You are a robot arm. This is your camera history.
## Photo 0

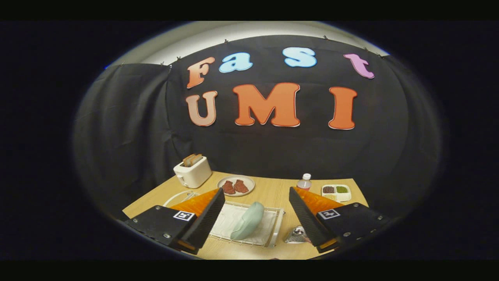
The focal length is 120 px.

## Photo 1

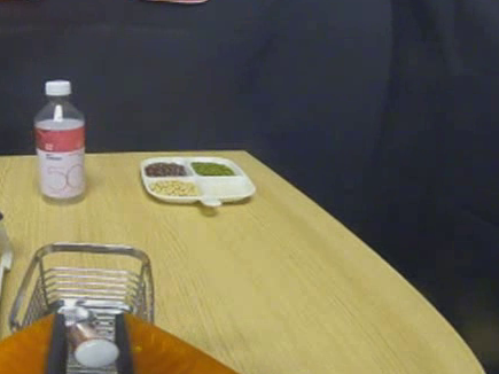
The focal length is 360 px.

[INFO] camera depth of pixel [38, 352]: 92 millimetres.
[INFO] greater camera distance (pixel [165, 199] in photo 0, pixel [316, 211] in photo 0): Pixel [165, 199] in photo 0.
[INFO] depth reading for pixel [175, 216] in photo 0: 71 millimetres.
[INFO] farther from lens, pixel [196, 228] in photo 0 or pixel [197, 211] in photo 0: Pixel [197, 211] in photo 0.
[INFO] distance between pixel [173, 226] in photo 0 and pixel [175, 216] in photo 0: 13 millimetres.
